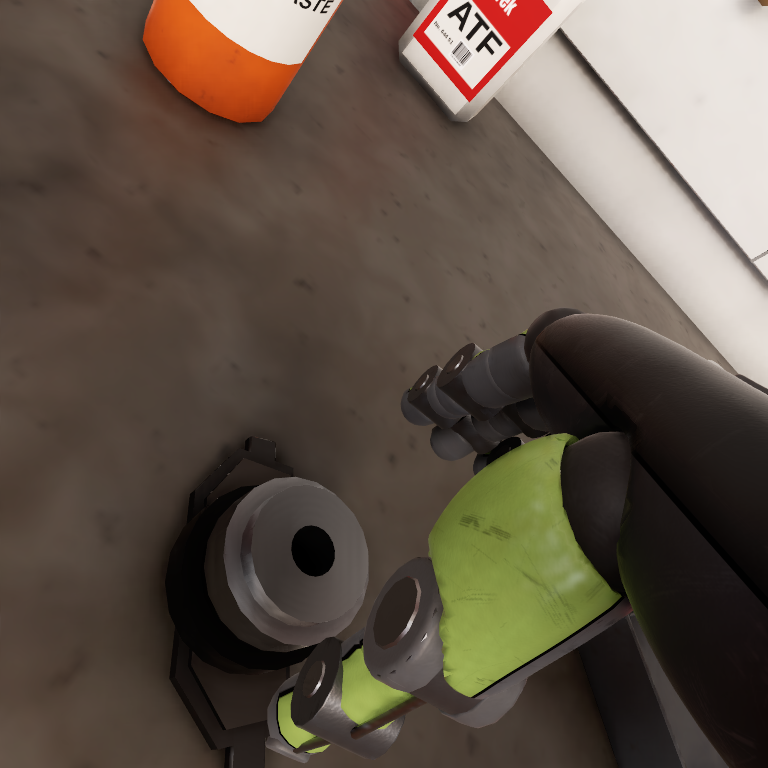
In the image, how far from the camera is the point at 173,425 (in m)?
0.257

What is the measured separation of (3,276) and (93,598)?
0.443 feet

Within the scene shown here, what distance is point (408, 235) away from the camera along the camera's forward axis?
44.4cm

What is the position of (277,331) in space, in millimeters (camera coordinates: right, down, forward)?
(-58, -29, 319)

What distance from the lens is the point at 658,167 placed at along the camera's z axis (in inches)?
26.92

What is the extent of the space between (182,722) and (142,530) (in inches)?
2.77

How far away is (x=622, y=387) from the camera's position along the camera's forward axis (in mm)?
94

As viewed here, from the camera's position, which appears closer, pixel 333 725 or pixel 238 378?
pixel 333 725

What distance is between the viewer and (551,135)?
0.702m

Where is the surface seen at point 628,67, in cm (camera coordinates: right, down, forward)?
(25.8, -33.4, 61.7)

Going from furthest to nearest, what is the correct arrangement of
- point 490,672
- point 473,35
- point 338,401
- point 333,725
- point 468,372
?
1. point 473,35
2. point 338,401
3. point 468,372
4. point 333,725
5. point 490,672

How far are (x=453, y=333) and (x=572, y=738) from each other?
0.257 metres

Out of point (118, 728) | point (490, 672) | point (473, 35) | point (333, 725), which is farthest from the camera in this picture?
point (473, 35)

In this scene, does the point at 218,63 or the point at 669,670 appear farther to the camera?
the point at 218,63

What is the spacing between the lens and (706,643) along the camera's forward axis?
0.203 ft

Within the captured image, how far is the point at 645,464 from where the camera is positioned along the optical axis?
0.257 feet

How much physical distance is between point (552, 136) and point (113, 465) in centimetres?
65.2

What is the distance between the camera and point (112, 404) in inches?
9.61

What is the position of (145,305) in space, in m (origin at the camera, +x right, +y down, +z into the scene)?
(-0.112, -0.037, 0.275)

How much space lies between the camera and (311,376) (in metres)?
0.319

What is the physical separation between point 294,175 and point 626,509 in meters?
0.360

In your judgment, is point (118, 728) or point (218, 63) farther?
point (218, 63)

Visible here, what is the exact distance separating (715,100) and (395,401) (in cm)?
52.3
